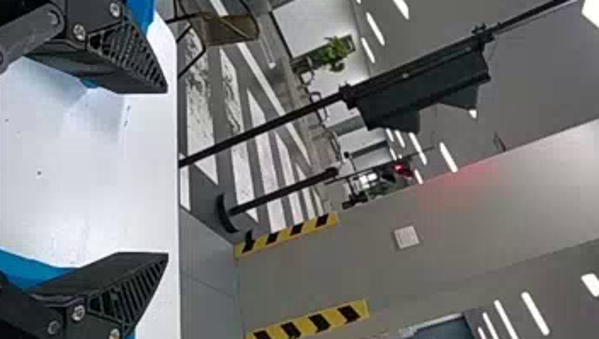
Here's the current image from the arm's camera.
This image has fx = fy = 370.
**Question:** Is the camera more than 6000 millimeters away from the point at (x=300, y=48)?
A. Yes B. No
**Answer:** A

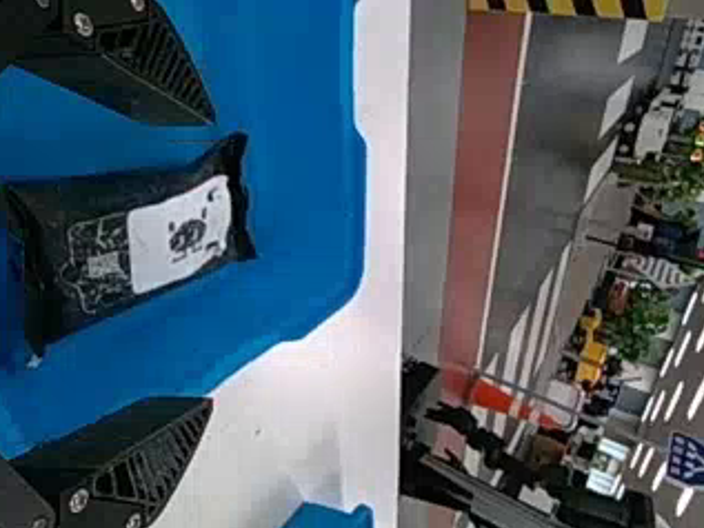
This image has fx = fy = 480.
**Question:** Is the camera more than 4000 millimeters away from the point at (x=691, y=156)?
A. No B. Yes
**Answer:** B

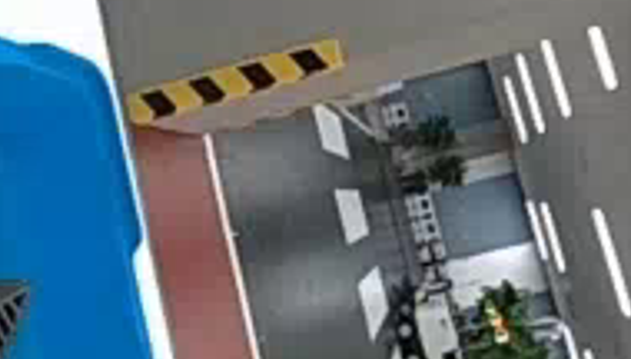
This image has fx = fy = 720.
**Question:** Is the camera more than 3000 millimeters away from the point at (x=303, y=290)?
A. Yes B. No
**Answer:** A

